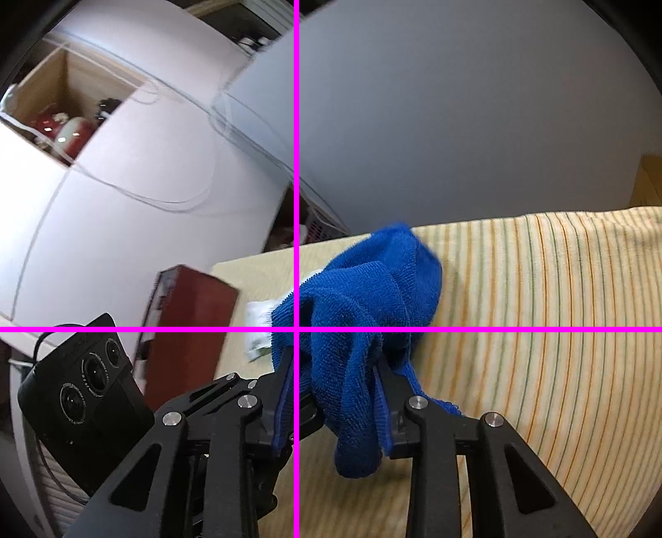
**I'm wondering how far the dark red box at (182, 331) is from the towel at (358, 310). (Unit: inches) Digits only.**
11.1

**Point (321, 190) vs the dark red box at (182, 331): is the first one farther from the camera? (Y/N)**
Y

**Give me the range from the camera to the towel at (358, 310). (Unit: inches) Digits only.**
4.0

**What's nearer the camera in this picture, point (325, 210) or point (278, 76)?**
point (278, 76)

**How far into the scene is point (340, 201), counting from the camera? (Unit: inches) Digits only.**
29.5

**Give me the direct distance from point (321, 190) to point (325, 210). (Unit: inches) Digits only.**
3.6

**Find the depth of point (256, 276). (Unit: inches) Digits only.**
13.5

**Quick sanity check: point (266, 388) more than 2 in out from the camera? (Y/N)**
Y

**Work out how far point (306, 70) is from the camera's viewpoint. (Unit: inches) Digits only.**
14.1

